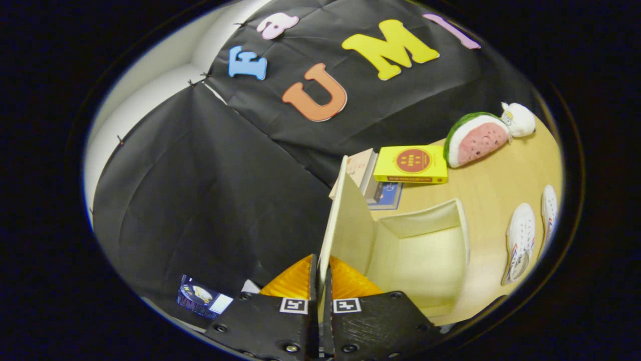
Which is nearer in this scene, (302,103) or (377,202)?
(377,202)

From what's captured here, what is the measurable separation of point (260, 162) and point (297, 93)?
507 mm

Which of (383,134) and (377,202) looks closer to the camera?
(377,202)

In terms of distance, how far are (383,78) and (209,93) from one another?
1.11m

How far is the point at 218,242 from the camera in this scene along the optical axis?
0.65 metres

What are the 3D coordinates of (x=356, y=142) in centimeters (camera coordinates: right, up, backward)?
(17.0, 26.2, -85.1)

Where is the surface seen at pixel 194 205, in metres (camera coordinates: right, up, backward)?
(-0.669, -0.129, -0.615)

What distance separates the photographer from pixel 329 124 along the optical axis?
0.83 meters

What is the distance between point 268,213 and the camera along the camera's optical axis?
868 mm

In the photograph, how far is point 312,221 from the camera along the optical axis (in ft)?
3.37

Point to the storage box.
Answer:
(425, 251)

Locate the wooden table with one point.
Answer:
(506,175)

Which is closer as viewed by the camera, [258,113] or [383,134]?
[383,134]

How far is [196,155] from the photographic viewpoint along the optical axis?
0.66m

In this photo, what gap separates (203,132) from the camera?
0.70 meters

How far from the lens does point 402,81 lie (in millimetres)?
517

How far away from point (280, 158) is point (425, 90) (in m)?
0.94

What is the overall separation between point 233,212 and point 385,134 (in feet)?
3.03

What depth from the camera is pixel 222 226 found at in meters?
0.69
